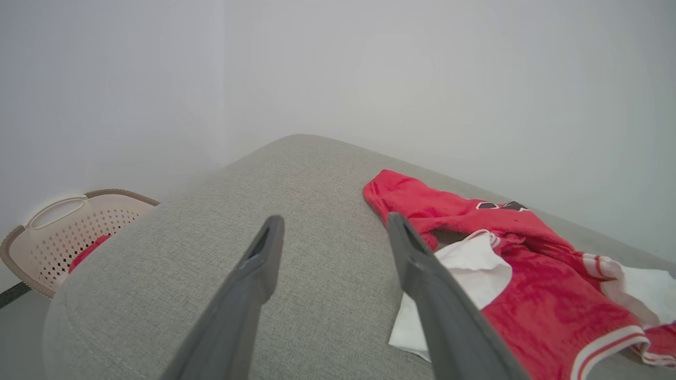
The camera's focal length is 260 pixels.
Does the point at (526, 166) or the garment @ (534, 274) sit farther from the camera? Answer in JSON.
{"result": "point at (526, 166)"}
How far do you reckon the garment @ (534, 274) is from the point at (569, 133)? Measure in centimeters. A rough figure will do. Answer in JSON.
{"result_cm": 47}
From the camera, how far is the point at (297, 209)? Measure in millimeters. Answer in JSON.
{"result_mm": 316}
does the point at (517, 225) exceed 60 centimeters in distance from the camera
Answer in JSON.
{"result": false}
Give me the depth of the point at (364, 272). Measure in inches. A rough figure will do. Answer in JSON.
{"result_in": 10}
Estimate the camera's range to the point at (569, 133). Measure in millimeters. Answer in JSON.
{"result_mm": 555}
